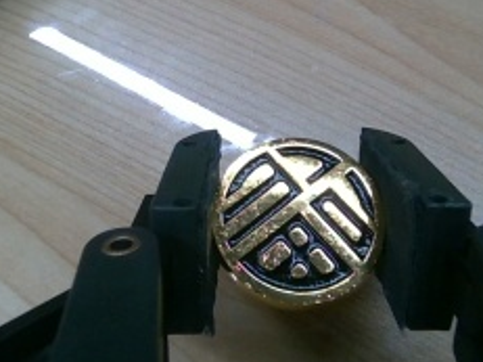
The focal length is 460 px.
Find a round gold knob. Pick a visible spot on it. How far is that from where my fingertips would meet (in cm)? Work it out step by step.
Where the fingertips would meet: at (288, 160), depth ≈ 11.2 cm
Round gold knob: at (293, 220), depth ≈ 8.2 cm
Ahead = object depth - fingertip depth = 8.2 - 11.2 = -3.0 cm
Right of the fingertips ≈ -0.1 cm
Down from the fingertips ≈ 0.9 cm
Straight-line distance = sqrt(ahead^2 + right^2 + down^2) = sqrt((-3.0)^2 + (-0.1)^2 + 0.9^2) = 3.1 cm
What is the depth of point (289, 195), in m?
0.084
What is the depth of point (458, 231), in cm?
7.0
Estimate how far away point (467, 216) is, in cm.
6.9
